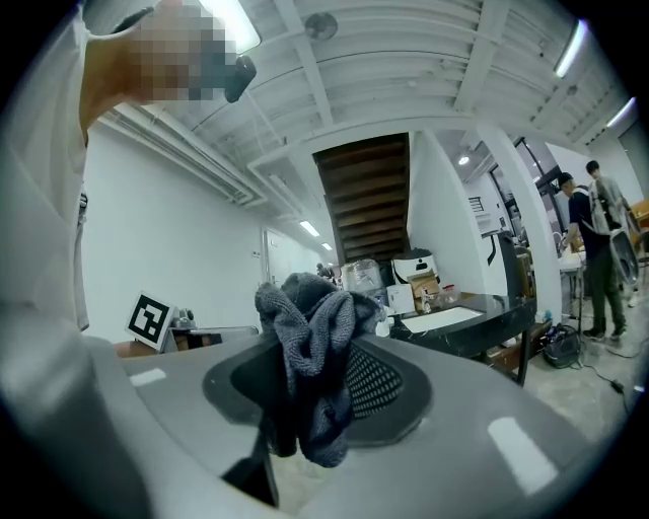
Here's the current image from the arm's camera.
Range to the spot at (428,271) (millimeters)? 1703 mm.
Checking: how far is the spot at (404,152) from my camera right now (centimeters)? 169.2 cm.
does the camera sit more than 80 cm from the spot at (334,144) Yes.
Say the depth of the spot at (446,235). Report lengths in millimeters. 1491 mm.
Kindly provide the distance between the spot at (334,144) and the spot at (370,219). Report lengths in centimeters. 132.5 cm.
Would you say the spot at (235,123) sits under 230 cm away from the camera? Yes.
